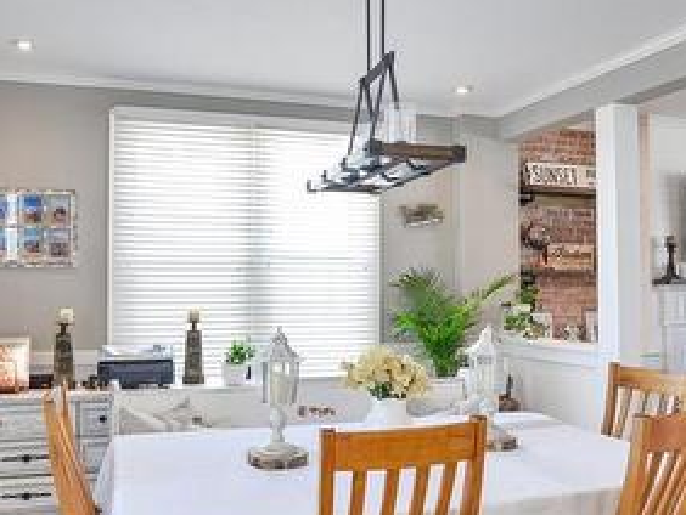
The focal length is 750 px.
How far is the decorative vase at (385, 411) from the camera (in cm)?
256.4
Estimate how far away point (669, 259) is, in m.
5.91
